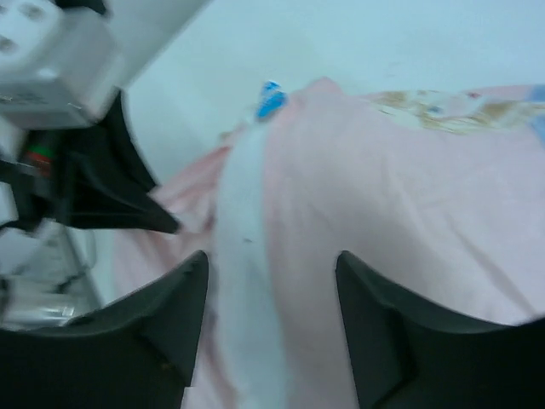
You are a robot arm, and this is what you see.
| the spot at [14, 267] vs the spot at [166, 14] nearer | the spot at [14, 267] |
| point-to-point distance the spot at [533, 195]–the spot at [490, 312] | 117 mm |
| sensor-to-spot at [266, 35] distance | 487 mm |
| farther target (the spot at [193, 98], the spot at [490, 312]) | the spot at [193, 98] |
